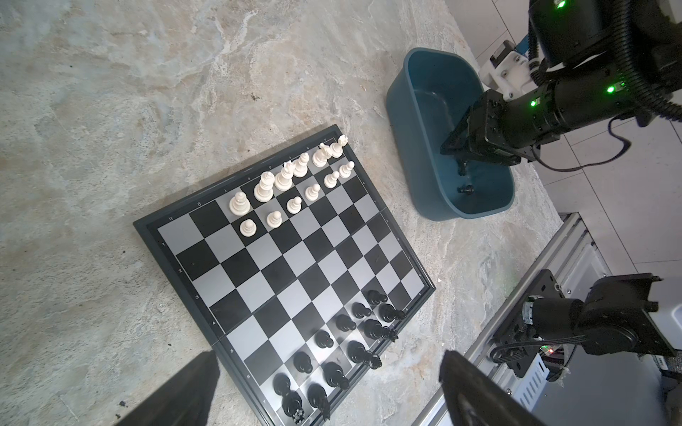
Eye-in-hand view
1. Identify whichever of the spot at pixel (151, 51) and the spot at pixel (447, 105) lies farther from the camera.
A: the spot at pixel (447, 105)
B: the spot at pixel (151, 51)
A
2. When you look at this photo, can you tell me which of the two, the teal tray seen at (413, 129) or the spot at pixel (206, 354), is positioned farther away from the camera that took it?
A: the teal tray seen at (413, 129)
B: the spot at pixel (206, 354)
A
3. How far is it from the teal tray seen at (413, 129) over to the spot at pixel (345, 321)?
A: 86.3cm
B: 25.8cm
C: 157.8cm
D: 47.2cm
B
